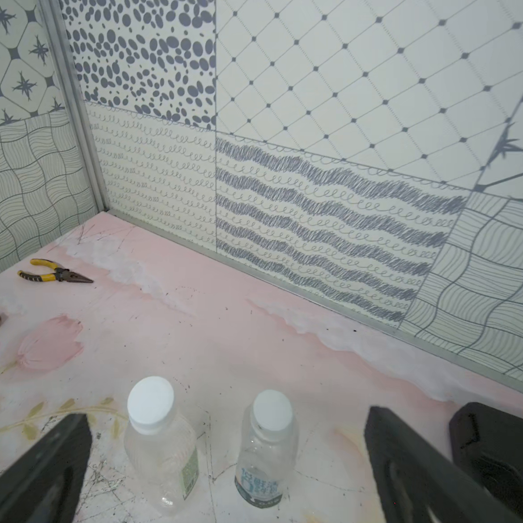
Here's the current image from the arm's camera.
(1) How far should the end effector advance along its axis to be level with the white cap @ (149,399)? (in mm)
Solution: Along where the gripper points, the separation between its tips and the white cap @ (149,399) is 112 millimeters.
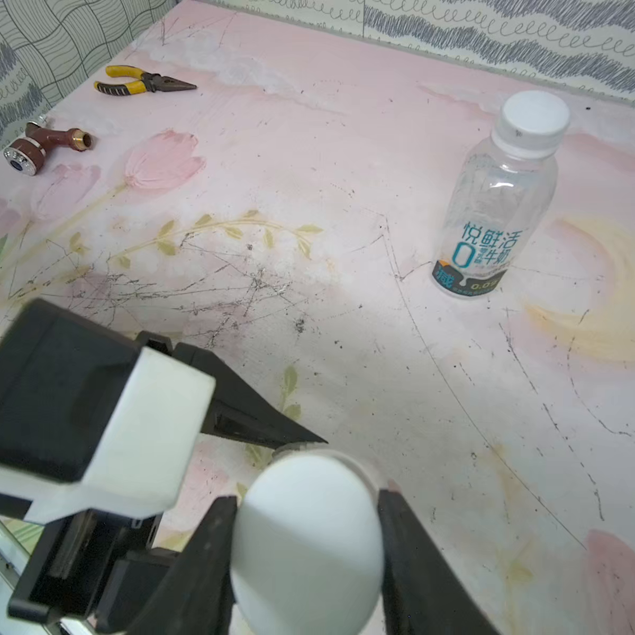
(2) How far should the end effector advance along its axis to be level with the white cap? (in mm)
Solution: Along where the gripper points, the separation between its tips and the white cap is 177 millimeters.
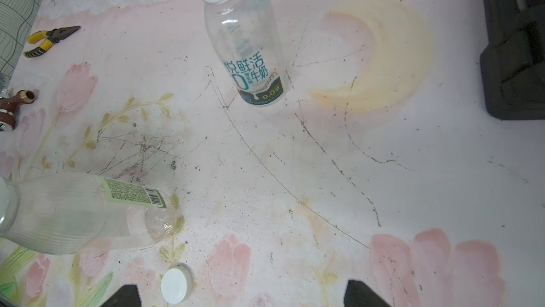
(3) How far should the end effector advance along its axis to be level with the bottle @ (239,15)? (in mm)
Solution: Along where the gripper points, the separation between its tips and the bottle @ (239,15) is 159 millimeters.
